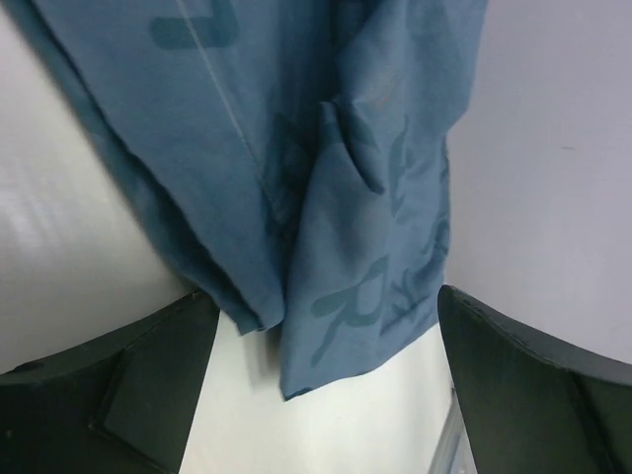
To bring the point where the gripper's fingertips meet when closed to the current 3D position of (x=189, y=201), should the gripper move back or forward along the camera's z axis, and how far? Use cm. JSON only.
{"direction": "back", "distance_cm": 2.2}

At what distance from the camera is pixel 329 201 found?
16.0cm

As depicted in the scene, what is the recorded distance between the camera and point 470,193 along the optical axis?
0.46 meters

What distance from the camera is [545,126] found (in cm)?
38.8

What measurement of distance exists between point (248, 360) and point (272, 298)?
0.03m

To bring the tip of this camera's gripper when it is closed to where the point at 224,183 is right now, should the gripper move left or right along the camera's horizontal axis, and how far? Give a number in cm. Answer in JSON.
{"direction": "left", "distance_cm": 3.6}

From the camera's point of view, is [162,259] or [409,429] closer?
[162,259]

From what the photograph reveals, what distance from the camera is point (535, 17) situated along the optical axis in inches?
13.89

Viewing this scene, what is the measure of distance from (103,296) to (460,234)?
1.467 ft

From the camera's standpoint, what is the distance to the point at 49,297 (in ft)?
0.31

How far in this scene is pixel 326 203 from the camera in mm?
160

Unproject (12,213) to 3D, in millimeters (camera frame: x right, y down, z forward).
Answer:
(-71, -5, 87)

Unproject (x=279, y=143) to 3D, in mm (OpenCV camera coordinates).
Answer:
(-17, -39, 162)

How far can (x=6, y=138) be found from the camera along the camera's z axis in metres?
0.09

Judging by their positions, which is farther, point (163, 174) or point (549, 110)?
point (549, 110)

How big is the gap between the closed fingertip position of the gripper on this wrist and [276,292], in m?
0.03

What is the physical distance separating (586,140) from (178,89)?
0.40 m

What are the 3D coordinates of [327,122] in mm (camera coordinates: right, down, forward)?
(3, -47, 157)

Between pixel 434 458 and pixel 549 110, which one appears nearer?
pixel 549 110

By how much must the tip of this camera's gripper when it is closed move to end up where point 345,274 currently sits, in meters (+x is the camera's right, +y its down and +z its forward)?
(0.009, -0.004, 0.017)

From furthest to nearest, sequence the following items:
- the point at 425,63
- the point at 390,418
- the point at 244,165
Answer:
the point at 390,418
the point at 425,63
the point at 244,165

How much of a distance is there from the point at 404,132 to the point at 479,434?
5.44 inches

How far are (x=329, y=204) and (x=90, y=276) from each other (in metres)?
0.09

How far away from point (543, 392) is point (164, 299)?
108 mm

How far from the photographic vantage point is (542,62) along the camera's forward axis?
0.37 m

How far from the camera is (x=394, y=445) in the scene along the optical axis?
0.33m

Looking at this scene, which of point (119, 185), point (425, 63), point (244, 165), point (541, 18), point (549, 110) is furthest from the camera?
point (549, 110)
